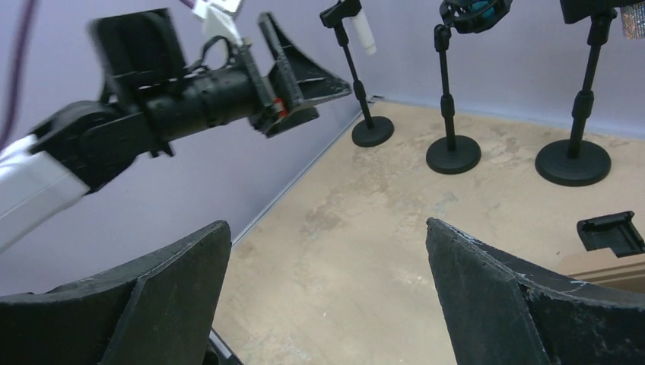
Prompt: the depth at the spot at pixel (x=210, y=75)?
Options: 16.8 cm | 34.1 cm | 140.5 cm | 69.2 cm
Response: 34.1 cm

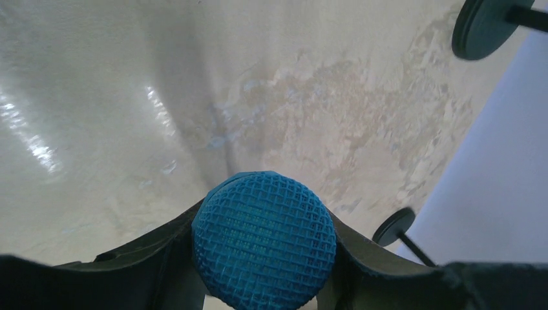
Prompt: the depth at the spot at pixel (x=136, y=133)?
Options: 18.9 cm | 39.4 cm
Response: 18.9 cm

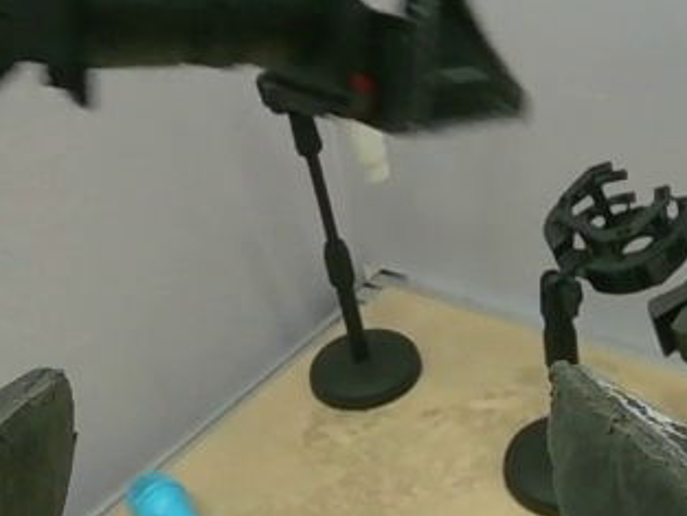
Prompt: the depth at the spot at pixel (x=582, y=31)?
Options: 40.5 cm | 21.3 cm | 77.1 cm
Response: 77.1 cm

